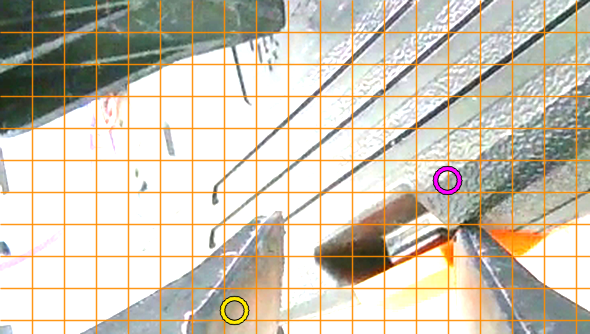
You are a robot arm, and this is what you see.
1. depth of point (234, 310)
~9.9 centimetres
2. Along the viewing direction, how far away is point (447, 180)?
~13.6 centimetres
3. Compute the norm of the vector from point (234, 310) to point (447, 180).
~5.6 centimetres
